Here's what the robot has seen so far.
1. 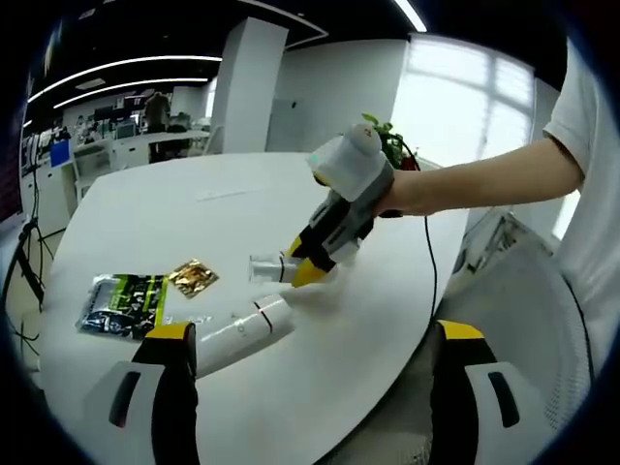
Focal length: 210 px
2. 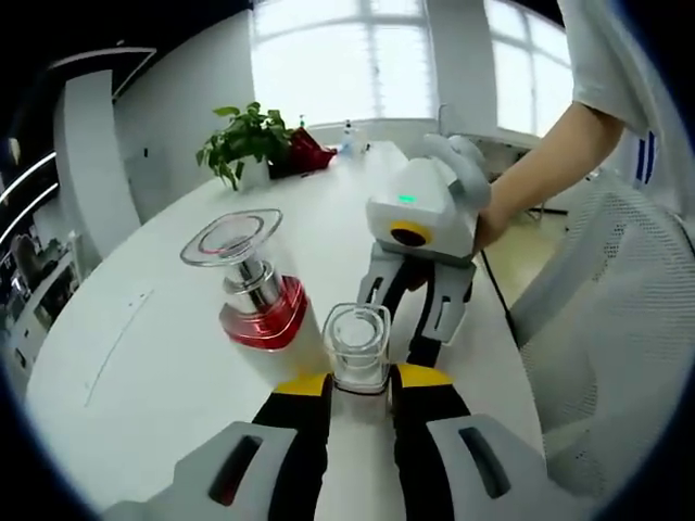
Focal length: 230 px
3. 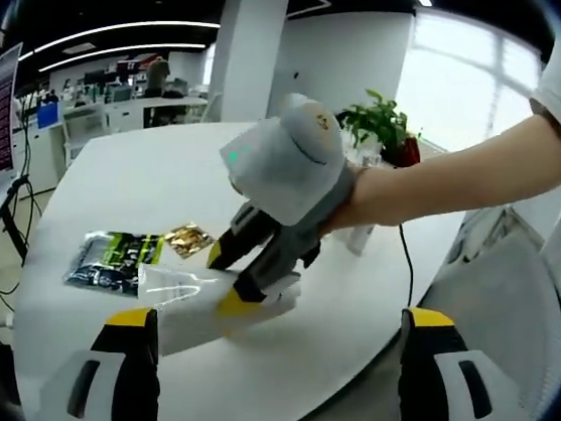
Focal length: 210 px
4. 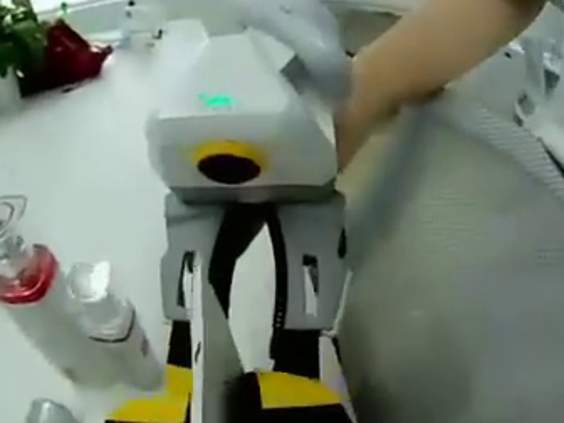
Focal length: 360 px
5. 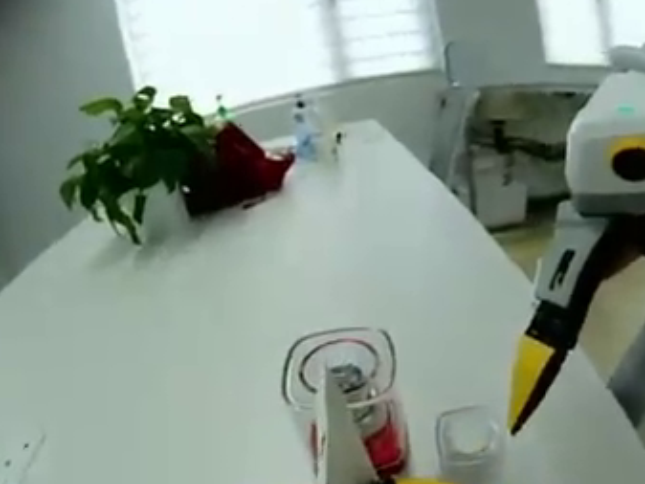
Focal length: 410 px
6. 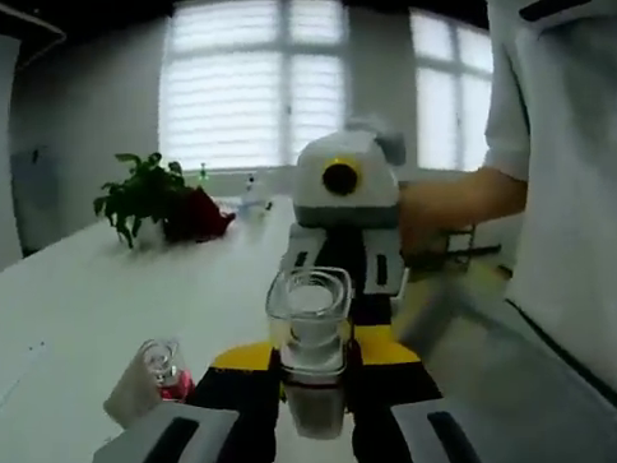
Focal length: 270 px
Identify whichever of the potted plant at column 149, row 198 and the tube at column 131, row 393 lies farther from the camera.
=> The potted plant
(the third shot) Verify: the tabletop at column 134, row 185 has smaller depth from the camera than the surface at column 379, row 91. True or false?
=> True
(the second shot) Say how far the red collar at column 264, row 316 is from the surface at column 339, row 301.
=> 0.19 metres
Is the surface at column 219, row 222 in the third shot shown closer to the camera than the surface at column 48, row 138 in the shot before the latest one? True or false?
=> True
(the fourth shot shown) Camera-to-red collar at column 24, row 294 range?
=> 0.15 metres
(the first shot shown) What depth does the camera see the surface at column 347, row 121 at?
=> 2.65 metres
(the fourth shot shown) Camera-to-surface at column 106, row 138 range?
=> 0.56 metres
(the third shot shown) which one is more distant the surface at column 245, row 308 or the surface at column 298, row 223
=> The surface at column 245, row 308
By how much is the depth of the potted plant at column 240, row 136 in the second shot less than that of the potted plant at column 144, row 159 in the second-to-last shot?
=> 0.13 metres
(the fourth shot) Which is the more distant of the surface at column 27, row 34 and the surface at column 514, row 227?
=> The surface at column 27, row 34
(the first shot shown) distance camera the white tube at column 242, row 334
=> 0.19 metres
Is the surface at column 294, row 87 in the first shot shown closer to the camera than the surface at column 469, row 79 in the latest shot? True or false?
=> False
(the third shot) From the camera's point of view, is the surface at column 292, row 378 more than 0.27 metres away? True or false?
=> False
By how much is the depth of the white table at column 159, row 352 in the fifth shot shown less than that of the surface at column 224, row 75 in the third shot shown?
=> 1.98 metres
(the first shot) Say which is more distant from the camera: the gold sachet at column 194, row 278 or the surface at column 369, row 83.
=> The surface at column 369, row 83
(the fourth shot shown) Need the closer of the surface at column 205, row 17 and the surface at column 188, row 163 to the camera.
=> The surface at column 188, row 163
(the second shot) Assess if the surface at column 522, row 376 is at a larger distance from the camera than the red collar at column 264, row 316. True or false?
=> True
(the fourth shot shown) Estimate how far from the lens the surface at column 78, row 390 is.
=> 0.23 metres
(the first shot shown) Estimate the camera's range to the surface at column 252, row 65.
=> 2.07 metres
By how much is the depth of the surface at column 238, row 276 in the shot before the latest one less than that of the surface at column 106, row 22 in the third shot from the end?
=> 1.27 metres
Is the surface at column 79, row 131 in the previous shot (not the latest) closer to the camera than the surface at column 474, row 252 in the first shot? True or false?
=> False
